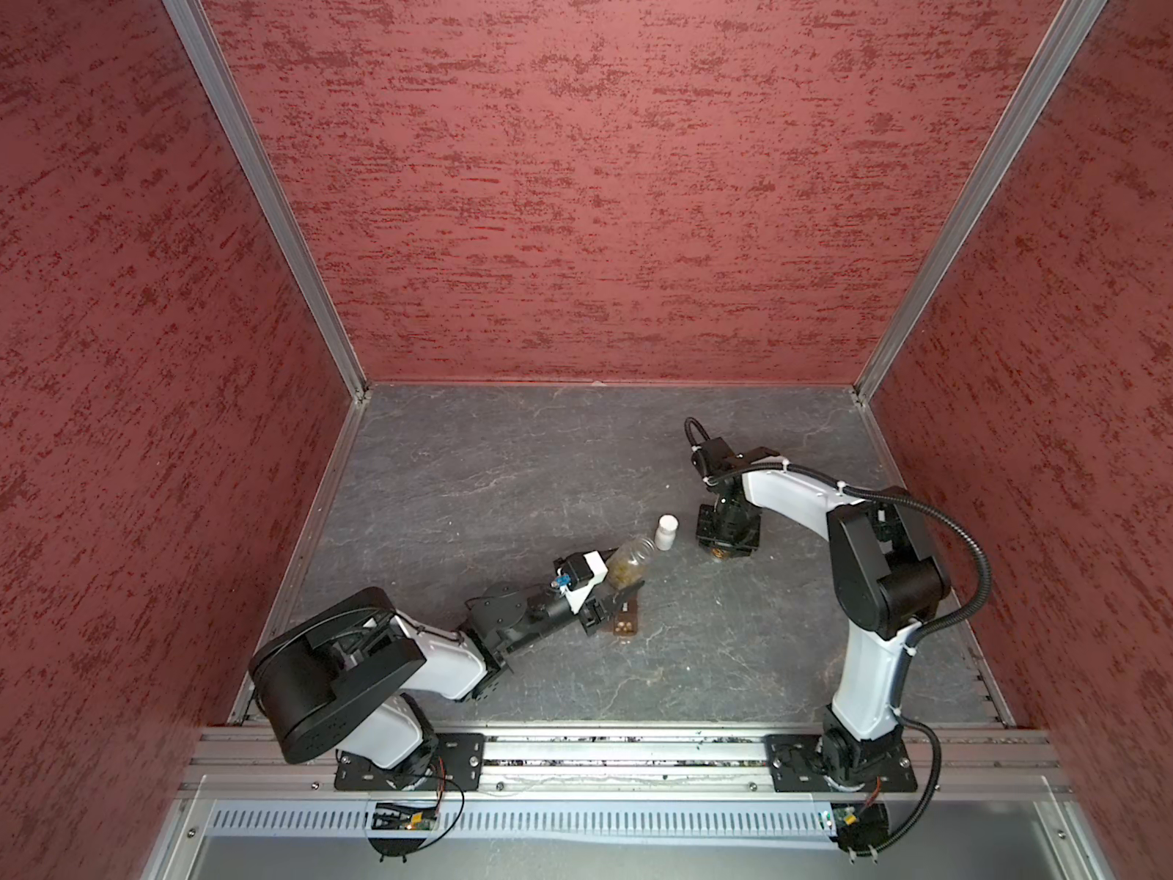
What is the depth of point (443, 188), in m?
0.904
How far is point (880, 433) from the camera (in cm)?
121.8
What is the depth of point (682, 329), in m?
1.137
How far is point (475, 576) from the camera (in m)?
0.949
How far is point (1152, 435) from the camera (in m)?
0.633
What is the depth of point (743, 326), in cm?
113.5
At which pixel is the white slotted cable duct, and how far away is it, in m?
(810, 818), 0.723 m
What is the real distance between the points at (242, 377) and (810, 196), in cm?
100.0
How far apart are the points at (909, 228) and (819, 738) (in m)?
0.878
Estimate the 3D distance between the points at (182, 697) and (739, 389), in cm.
115.0
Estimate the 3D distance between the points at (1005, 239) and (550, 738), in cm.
106.4
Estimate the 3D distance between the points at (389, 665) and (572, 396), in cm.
82.5
